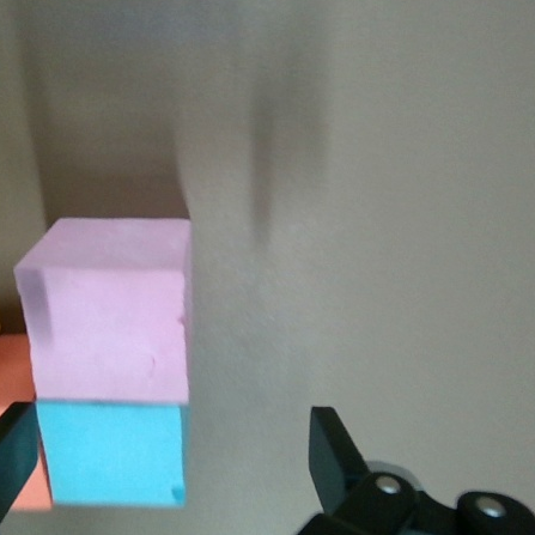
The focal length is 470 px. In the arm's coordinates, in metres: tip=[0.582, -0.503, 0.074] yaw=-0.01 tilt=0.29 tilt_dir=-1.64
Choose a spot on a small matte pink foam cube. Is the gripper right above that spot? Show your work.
Small matte pink foam cube: at (111, 317)
Going straight down, the gripper lands at: (177, 399)
Error right in the picture ~ -0.022 m
Error up in the picture ~ 0.036 m
Picture right, in the arm's axes = (cos(yaw), sin(yaw)) = (cos(-0.01), sin(-0.01)) = (1.000, -0.010)
Picture up, in the arm's axes = (-sin(yaw), cos(yaw)) = (0.010, 1.000)
Move = error right * picture right + error up * picture up = -0.022 * (1.000, -0.010) + 0.036 * (0.010, 1.000) = (-0.022, 0.036) m
Goal = tip + move = (0.582, -0.503) + (-0.022, 0.036) = (0.560, -0.467) m
Distance to move = sqrt((-0.022)**2 + 0.036**2) = 0.042 m
Lined up (within 0.02 m)? 0.042 >= 0.02, so no
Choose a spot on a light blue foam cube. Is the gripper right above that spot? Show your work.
Light blue foam cube: at (114, 451)
Going straight down, the gripper lands at: (177, 399)
Error right in the picture ~ -0.028 m
Error up in the picture ~ -0.029 m
Picture right, in the arm's axes = (cos(yaw), sin(yaw)) = (cos(-0.01), sin(-0.01)) = (1.000, -0.010)
Picture up, in the arm's axes = (-sin(yaw), cos(yaw)) = (0.010, 1.000)
Move = error right * picture right + error up * picture up = -0.028 * (1.000, -0.010) + (-0.029) * (0.010, 1.000) = (-0.028, -0.029) m
Goal = tip + move = (0.582, -0.503) + (-0.028, -0.029) = (0.554, -0.532) m
Distance to move = sqrt((-0.028)**2 + (-0.029)**2) = 0.040 m
Lined up (within 0.02 m)? 0.040 >= 0.02, so no
